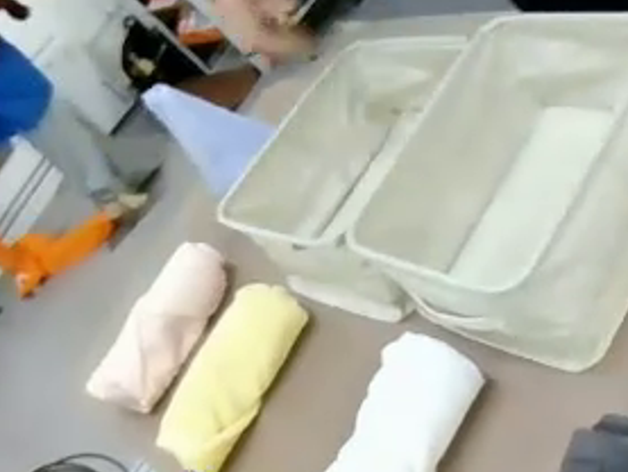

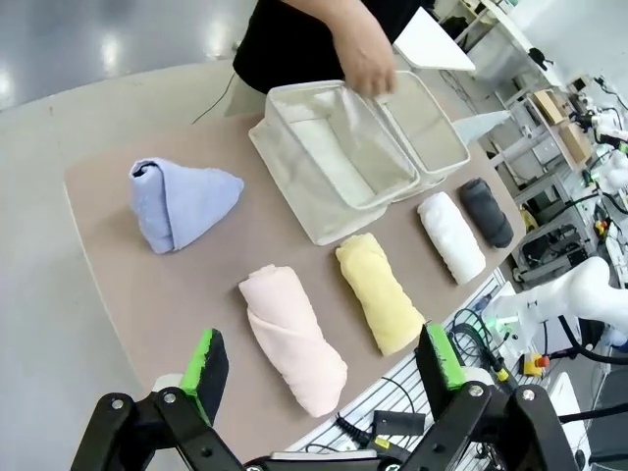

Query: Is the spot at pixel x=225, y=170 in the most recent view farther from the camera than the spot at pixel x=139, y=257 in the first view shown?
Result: No
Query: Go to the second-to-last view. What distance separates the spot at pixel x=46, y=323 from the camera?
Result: 11.8 ft
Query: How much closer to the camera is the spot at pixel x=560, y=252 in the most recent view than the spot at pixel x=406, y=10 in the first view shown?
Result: 2.8 ft
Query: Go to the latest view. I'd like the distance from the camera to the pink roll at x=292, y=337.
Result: 1.7 ft
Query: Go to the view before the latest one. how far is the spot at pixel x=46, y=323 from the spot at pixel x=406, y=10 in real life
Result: 6.8 ft
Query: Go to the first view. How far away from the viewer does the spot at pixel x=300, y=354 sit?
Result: 3.0 ft
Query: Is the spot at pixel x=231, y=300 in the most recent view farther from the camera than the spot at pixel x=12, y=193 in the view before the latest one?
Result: No
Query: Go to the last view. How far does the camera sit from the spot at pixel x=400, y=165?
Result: 2.3 ft
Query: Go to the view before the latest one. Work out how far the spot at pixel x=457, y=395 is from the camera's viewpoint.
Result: 2.2 ft
